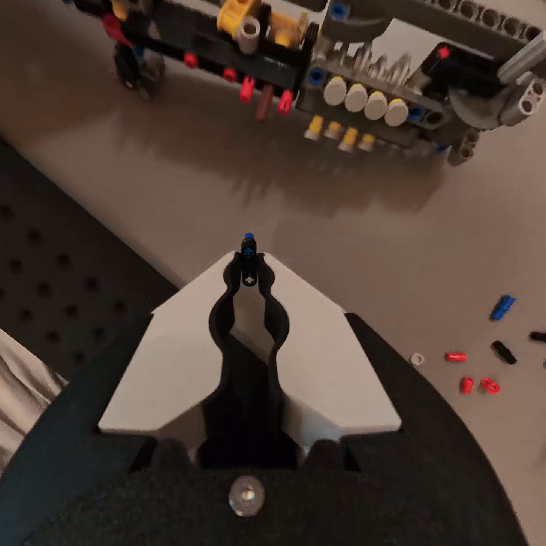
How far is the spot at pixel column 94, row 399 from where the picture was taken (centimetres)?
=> ~6.5 centimetres
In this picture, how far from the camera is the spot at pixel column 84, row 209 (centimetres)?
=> ~18.6 centimetres
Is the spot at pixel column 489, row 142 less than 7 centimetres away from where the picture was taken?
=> no
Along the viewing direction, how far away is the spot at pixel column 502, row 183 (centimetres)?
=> ~17.9 centimetres
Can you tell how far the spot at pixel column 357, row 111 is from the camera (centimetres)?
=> ~13.0 centimetres
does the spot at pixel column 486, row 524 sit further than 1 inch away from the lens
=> yes
